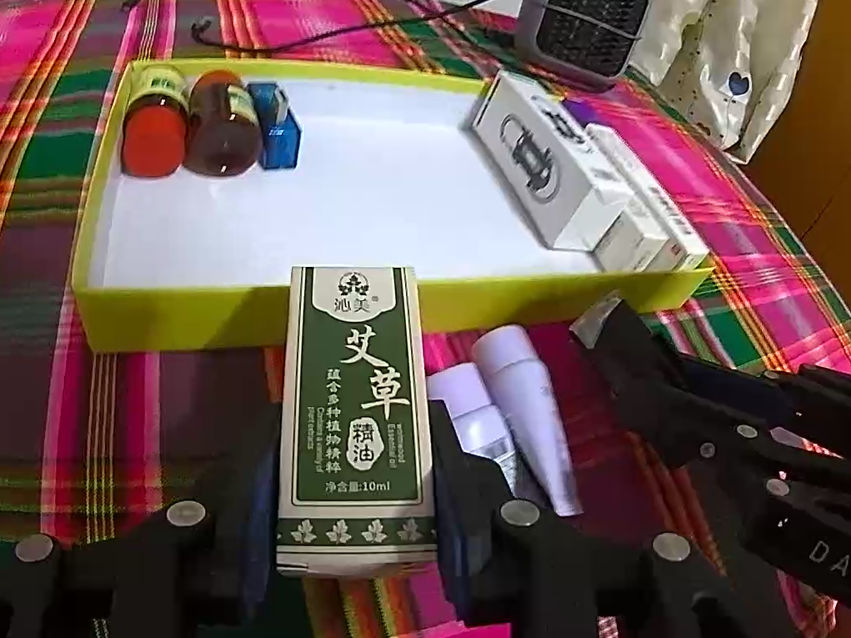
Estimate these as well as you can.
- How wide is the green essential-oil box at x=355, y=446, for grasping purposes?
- 2.9 cm.
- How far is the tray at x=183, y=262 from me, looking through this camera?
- 19.1 cm.
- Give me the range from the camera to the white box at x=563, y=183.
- 22.4 cm.
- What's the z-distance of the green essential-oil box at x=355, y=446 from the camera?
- 9.7 cm.
